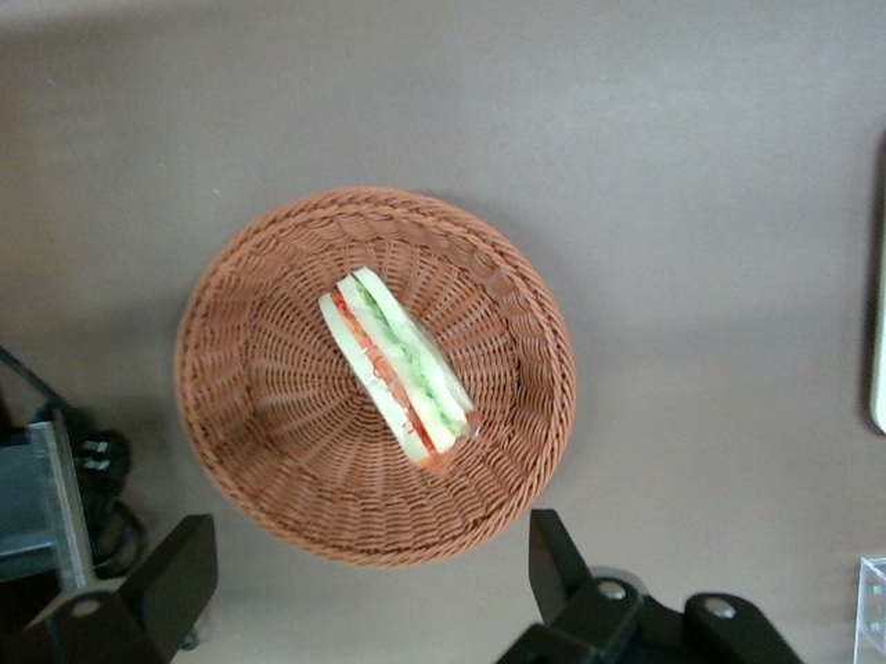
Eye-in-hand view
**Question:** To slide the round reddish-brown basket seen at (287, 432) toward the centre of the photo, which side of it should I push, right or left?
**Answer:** Left

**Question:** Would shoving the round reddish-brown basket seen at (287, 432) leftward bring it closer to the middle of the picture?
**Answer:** No

